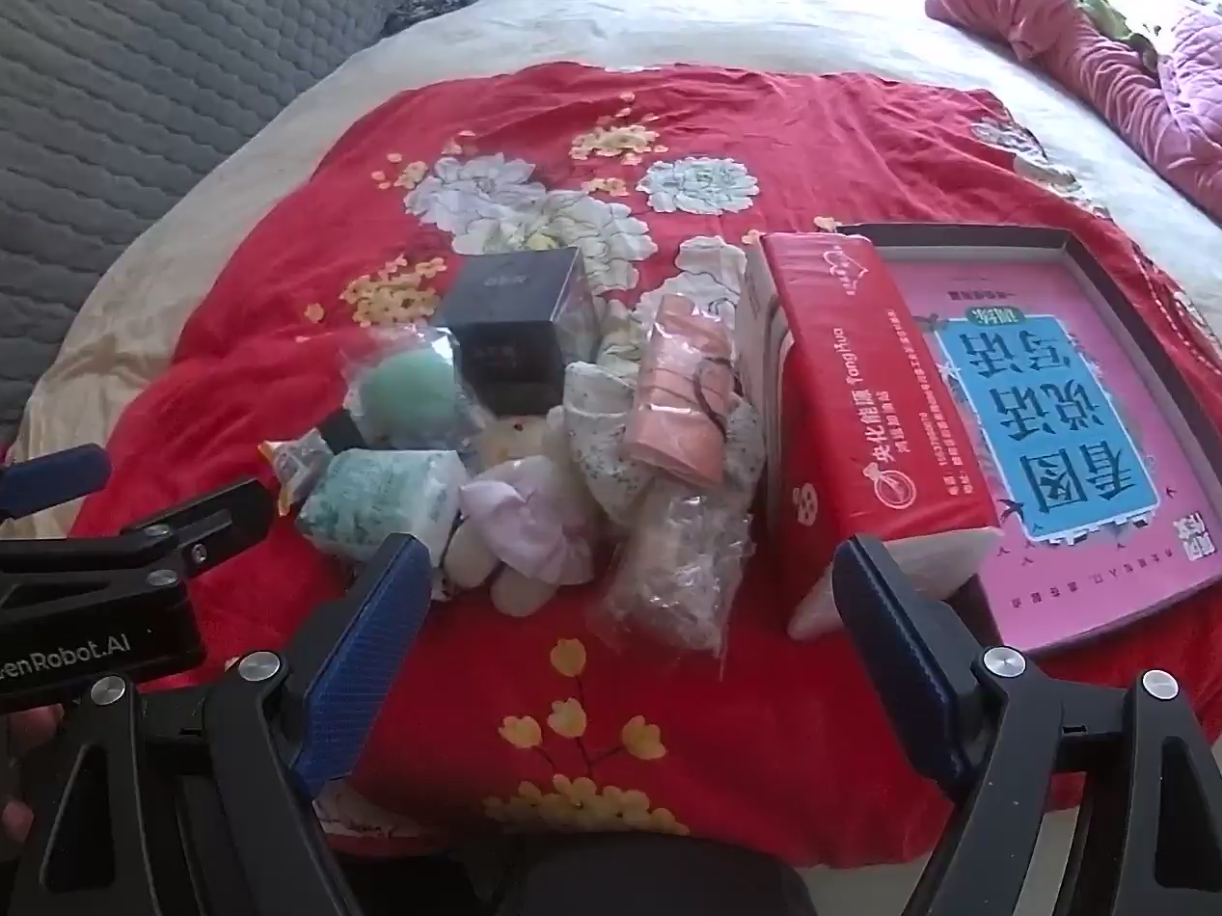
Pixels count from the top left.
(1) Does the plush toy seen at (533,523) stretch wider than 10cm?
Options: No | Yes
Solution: No
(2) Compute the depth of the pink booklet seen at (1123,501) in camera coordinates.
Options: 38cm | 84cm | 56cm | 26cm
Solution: 26cm
